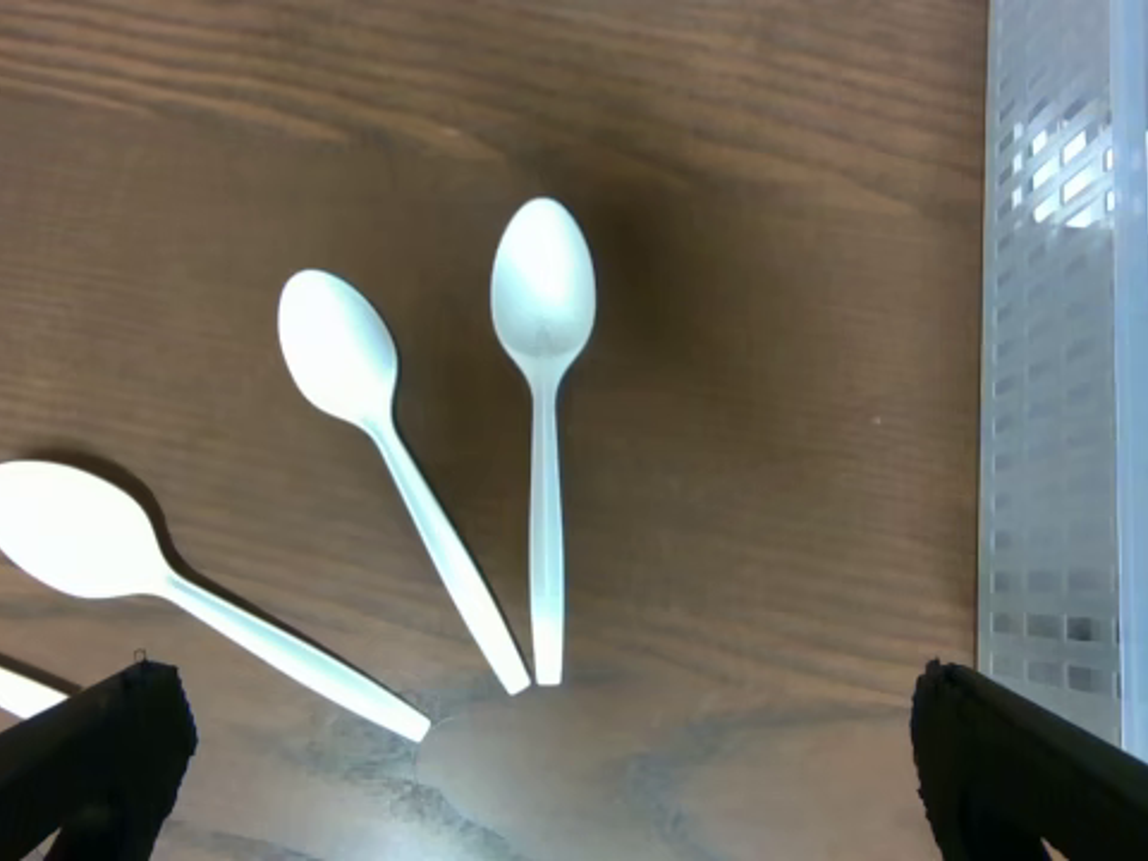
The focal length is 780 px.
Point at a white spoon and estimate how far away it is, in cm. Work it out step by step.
Location: (544, 266)
Edge pixels: (542, 199), (542, 682)
Size in the image = 682 - 199 = 483 px
Physical size ≈ 17.0 cm
Depth = focal length · physical size / size in the image = 780 · 17.0 / 483 = 27.5 cm
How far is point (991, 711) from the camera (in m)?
0.08
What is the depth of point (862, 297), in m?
0.29
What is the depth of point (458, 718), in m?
0.26
